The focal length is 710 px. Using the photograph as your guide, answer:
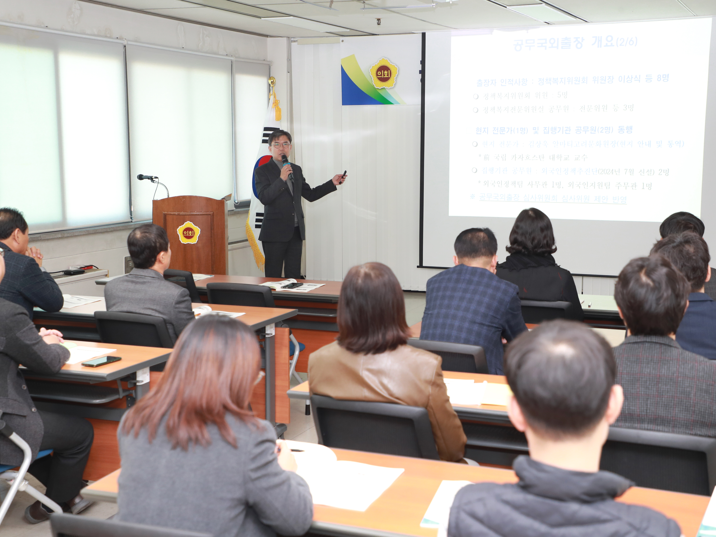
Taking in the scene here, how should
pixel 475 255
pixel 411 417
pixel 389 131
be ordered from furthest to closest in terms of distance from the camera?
pixel 389 131 > pixel 475 255 > pixel 411 417

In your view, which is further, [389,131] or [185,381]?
[389,131]

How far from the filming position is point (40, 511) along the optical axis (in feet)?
9.39

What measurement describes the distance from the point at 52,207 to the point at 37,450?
316cm

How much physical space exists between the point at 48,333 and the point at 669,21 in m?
5.42

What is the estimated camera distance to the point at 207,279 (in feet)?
15.5

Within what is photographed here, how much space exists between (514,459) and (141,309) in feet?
5.98

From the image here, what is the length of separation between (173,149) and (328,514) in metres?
5.38

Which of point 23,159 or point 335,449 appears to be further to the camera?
point 23,159

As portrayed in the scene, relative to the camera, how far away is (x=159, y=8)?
227 inches

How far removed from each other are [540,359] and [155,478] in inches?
30.2

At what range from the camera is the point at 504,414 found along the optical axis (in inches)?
82.5

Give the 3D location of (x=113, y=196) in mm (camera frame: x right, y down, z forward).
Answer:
(-1990, -584, 5802)

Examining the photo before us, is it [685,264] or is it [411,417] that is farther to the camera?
[685,264]

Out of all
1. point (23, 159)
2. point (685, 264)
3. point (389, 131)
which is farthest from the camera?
point (389, 131)

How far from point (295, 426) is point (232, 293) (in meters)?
0.84

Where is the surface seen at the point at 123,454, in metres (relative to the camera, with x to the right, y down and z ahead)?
(-0.45, 0.36, 1.38)

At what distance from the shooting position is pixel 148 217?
20.2ft

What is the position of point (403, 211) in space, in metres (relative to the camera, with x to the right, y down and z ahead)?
(0.46, -0.59, 7.28)

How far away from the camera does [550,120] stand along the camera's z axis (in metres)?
6.39

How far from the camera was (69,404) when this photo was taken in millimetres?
3009

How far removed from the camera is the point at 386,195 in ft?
24.1

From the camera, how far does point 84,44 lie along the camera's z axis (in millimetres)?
5389
